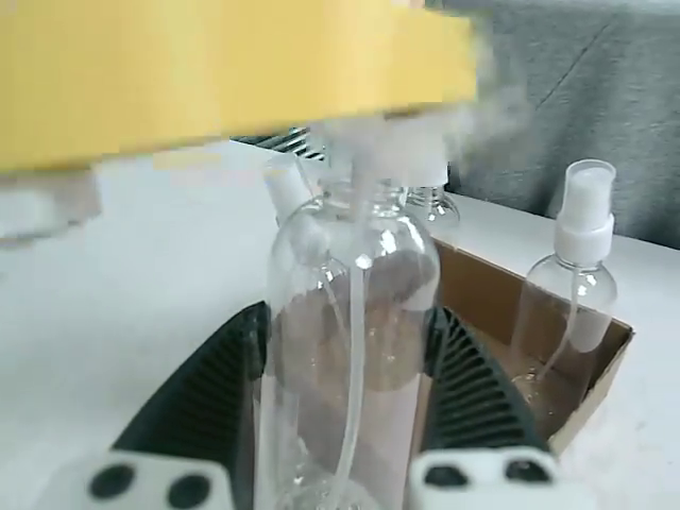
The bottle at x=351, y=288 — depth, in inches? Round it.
Roughly 5 inches from the viewpoint.
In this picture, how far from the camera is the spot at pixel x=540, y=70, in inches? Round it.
It's about 16 inches away.
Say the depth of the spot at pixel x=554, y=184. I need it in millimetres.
Roughly 461 millimetres.
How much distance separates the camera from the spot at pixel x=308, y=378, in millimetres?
The depth is 126 millimetres.
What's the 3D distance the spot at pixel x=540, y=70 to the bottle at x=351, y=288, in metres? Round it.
Close to 0.37 metres.
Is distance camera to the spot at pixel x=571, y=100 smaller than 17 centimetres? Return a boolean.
false
